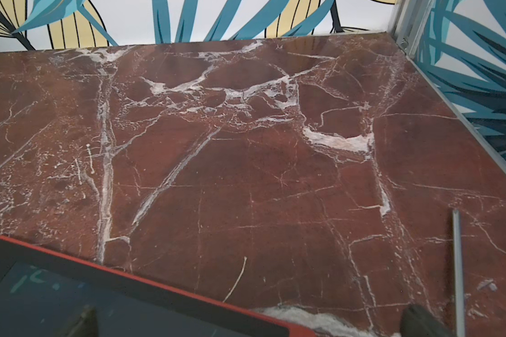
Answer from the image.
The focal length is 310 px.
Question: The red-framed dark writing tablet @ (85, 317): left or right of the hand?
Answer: Hmm, left.

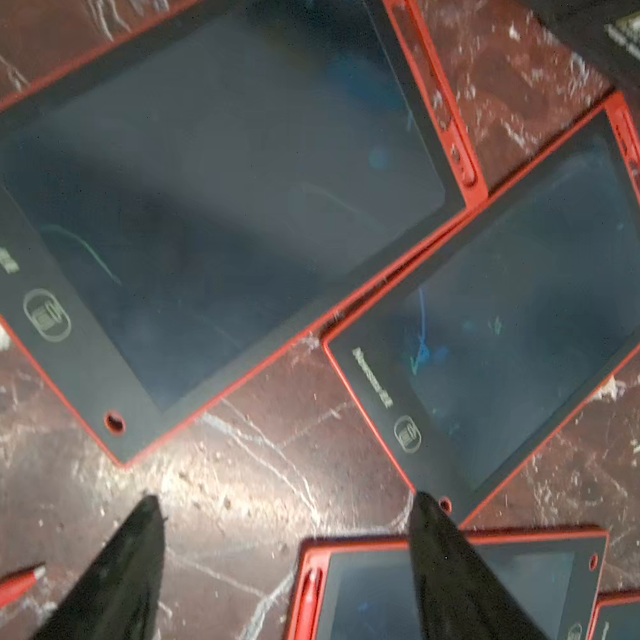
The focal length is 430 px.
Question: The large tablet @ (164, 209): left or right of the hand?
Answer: Hmm, left.

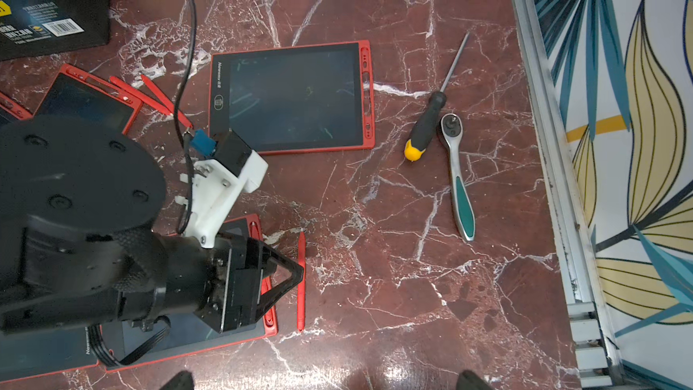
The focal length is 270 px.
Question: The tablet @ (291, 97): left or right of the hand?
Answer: Hmm, left.

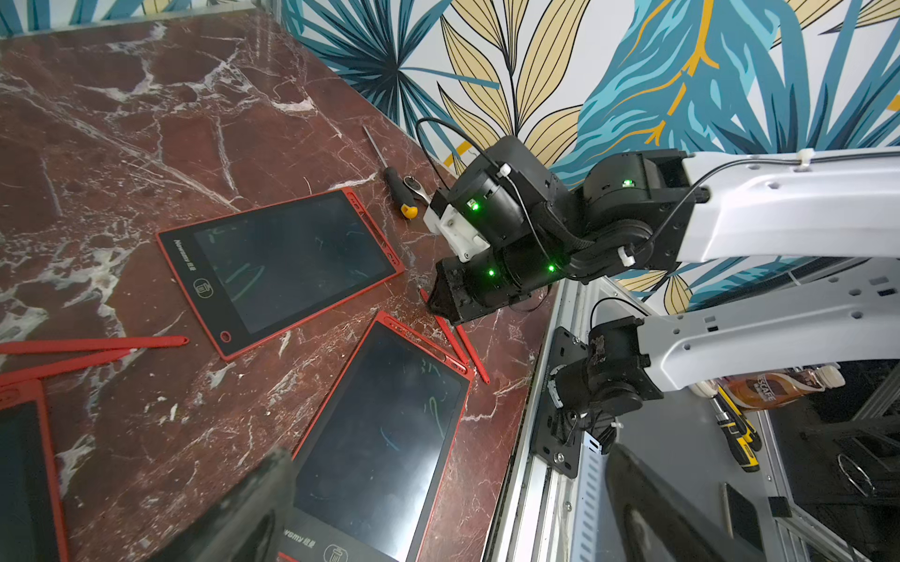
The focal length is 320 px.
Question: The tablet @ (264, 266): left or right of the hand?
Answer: Hmm, left.

